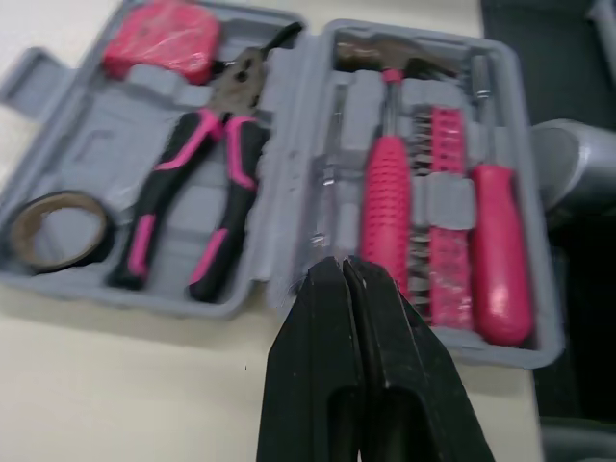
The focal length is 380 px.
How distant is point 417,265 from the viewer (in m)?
0.170

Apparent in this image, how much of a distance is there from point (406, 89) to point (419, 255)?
0.102m

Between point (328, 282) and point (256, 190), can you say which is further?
point (256, 190)

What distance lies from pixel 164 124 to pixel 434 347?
0.588ft

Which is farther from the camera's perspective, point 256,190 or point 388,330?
point 256,190

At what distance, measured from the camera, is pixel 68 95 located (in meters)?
0.195

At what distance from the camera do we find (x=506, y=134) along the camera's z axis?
7.97 inches

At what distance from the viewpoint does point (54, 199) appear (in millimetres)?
172

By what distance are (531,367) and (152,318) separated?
0.156 meters

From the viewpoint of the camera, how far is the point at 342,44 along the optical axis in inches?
8.94

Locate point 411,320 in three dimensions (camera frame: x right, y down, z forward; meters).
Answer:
(0.019, 0.016, 0.069)

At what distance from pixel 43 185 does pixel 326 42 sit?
0.171 meters

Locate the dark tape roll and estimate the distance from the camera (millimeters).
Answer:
(58,202), 173 millimeters

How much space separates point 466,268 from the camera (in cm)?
16.6

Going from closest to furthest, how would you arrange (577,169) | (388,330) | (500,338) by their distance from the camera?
(388,330)
(500,338)
(577,169)

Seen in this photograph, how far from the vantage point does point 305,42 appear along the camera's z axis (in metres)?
0.224

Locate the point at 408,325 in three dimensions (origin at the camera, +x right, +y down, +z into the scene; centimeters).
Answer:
(1.8, 1.6, 6.6)

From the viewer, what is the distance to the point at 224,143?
19.5cm
